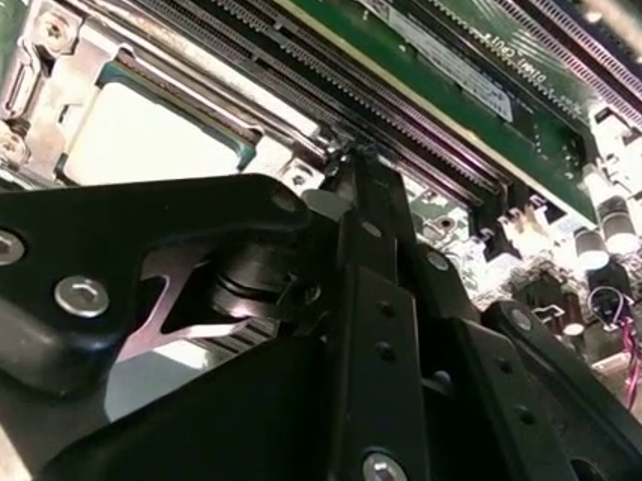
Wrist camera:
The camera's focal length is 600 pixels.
[request] So how far is pixel (x=176, y=182) from pixel (x=311, y=338) in millimetres? Tell me briefly.
[reply] Around 37 mm, point to point.
[request] Please estimate how far pixel (x=134, y=133) lies from pixel (x=287, y=271). Give it in millimetres. Tell me briefly.
[reply] It's about 68 mm.
[request] I need to know: is pixel (x=134, y=133) over 82 mm from the camera? Write 1 for yes and 0 for no.
[reply] 1
[request] How far away does pixel (x=176, y=182) sit from the point where this was shot in millimetres? Tell me briefly.
[reply] About 104 mm from the camera.
[request] What's the z-distance of pixel (x=360, y=472) from the camera in millimetres? Tell me briefly.
[reply] Roughly 64 mm from the viewpoint.
[request] Depth reading at pixel (x=311, y=338) in millimetres? Tell me briefly.
[reply] Depth: 91 mm.
[request] Guess how far pixel (x=253, y=62) is from the lens. Give it in millimetres. Tell me briefly.
[reply] I'd say 140 mm.
[request] Is pixel (x=287, y=271) in front of pixel (x=345, y=185), as seen from the camera? Write 1 for yes and 0 for no.
[reply] 1
